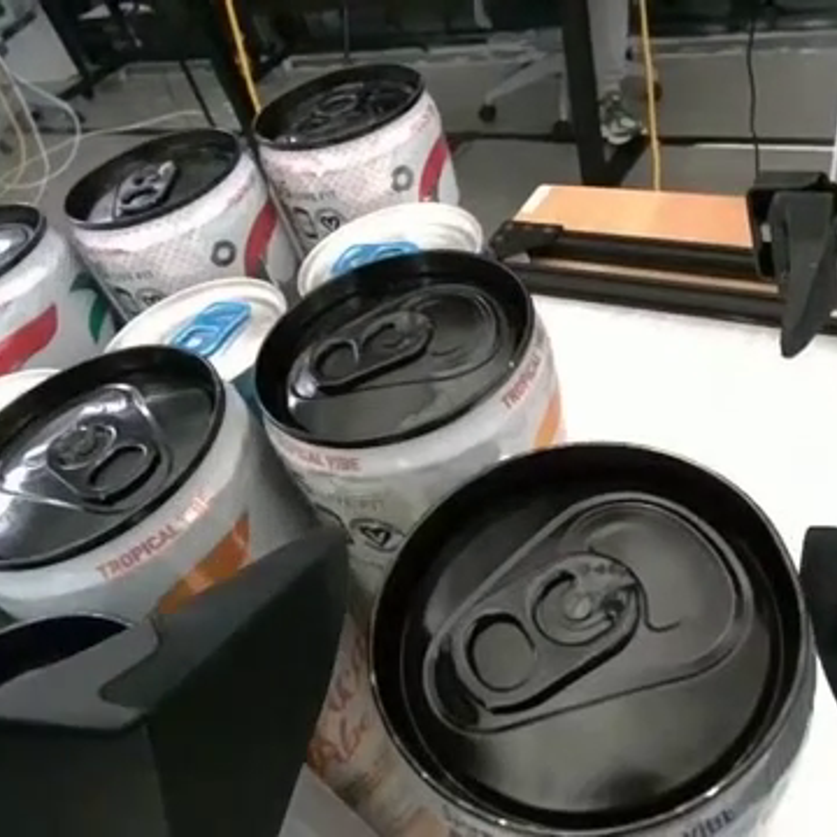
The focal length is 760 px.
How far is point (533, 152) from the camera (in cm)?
272.4
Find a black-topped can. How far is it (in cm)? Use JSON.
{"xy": [98, 519], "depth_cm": 12.8}
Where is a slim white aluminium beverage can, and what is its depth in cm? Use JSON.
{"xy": [349, 138], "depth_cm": 21.5}
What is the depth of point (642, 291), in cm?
61.8
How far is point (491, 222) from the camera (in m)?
2.46
